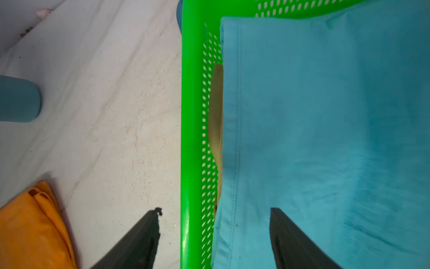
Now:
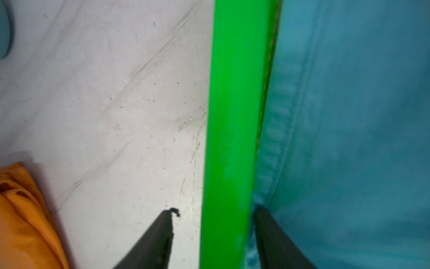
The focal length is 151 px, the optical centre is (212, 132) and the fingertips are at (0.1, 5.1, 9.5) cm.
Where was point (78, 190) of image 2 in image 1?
[77, 188]
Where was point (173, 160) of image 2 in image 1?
[126, 151]
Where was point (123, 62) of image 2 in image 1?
[97, 103]
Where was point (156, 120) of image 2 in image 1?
[115, 130]
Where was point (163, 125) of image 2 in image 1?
[119, 132]
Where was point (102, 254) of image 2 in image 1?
[93, 231]
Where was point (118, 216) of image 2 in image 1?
[101, 198]
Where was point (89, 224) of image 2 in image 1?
[84, 210]
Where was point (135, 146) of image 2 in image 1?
[106, 148]
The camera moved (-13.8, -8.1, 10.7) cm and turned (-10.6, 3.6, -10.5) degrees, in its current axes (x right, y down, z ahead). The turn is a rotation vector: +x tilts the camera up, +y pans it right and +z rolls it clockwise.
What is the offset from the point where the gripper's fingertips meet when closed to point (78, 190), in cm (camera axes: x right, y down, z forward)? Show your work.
Same point in image 1: (77, 188)
Lens distortion: small
Corrected for the turn = (77, 188) rotated by (10.6, -3.6, 10.5) degrees = (59, 134)
Parallax in y = 134 - 190 = -56 px
Pixels from centre = 134 - 132 = 2 px
Depth = (focal length × move down - pixels from centre × move ahead) / parallax = (151 × (-8.1) - 2 × 10.7) / (-56) = (-1223.1 - 21.4) / (-56) = -1244.5 / (-56) = 22.2 cm
Right of the camera ≈ -19.9 cm
Down from the camera ≈ 8.0 cm
From the fingertips = (right, down, depth) - fingertips = (-19.9, 8.0, 22.2) - (0.1, 5.1, 9.5) = (-20.0, 2.9, 12.7) cm
Between the fingers? no
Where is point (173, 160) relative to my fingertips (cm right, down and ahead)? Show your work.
Same point in image 1: (126, 151)
Lens distortion: small
Corrected for the turn = (126, 151) rotated by (10.6, -3.6, 10.5) degrees = (113, 106)
Parallax in x = 113 - 173 = -60 px
Pixels from centre = 113 - 212 = -99 px
Depth = (focal length × move right - pixels from centre × move ahead) / parallax = (151 × (-13.8) - (-99) × 10.7) / (-60) = (-2083.8 - (-1059.3)) / (-60) = -1024.5 / (-60) = 17.1 cm
Right of the camera ≈ -4.5 cm
Down from the camera ≈ 2.9 cm
From the fingertips = (right, down, depth) - fingertips = (-4.5, 2.9, 17.1) - (0.1, 5.1, 9.5) = (-4.6, -2.2, 7.6) cm
Between the fingers? no
